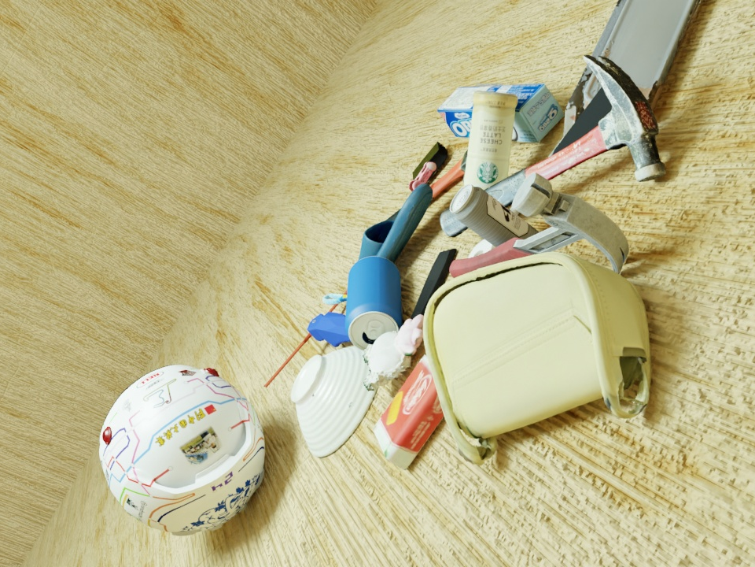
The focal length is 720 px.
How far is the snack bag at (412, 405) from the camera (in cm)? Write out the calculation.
Opposite edges: (425, 355), (401, 468)
Actual size across the view ≈ 13.1 cm
Size in pixels = √((425 - 401)² + (468 - 355)²) = 116 px
Depth = focal length · actual size / size in pixels = 720 · 13.1 / 116 = 81.3 cm
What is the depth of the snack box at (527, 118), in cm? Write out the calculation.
Opposite edges: (439, 112), (561, 108)
Actual size across the view ≈ 17.3 cm
Size in pixels = √((561 - 439)² + (112 - 108)²) = 122 px
Depth = focal length · actual size / size in pixels = 720 · 17.3 / 122 = 102.1 cm
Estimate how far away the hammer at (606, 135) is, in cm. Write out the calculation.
Opposite edges: (440, 227), (663, 163)
Actual size across the view ≈ 26.2 cm
Size in pixels = √((663 - 440)² + (227 - 163)²) = 232 px
Depth = focal length · actual size / size in pixels = 720 · 26.2 / 232 = 81.3 cm
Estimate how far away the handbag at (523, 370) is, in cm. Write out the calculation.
Opposite edges: (432, 373), (645, 307)
Actual size across the view ≈ 20.4 cm
Size in pixels = √((645 - 432)² + (373 - 307)²) = 223 px
Depth = focal length · actual size / size in pixels = 720 · 20.4 / 223 = 65.9 cm
